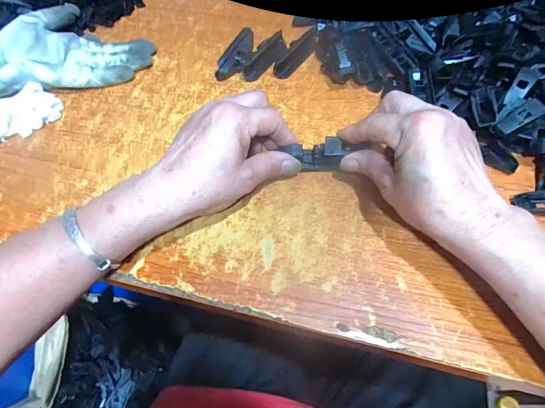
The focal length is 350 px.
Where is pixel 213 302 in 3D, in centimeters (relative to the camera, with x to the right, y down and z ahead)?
(-4.5, 7.5, 26.9)

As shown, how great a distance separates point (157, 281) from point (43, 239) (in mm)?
84

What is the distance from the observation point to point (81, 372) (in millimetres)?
698

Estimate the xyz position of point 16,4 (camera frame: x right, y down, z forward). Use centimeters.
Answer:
(-31.9, -24.9, 44.2)

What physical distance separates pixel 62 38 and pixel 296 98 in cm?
26.4

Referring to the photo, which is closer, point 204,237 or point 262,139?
point 204,237

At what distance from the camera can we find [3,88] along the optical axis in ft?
1.220

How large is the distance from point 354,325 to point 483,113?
225 mm

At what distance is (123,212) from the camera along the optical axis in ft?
0.786

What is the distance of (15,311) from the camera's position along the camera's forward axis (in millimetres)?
217

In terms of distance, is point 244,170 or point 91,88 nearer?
point 244,170

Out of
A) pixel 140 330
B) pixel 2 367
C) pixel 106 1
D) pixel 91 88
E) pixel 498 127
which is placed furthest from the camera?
pixel 140 330

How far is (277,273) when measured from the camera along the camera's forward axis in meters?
0.279

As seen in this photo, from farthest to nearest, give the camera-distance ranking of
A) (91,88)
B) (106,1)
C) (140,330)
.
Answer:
(140,330)
(106,1)
(91,88)

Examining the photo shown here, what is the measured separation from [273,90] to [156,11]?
21.6 centimetres

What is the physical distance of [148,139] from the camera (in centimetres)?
35.2

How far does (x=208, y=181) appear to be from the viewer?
25.6 cm

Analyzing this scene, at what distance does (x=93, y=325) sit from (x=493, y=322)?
0.776 m

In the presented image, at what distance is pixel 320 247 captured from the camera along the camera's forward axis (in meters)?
0.288

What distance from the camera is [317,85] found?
383 mm

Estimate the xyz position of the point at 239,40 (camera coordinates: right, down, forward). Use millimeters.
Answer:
(-37, -184, 397)

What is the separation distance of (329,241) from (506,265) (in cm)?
12.2

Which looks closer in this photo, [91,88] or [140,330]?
[91,88]
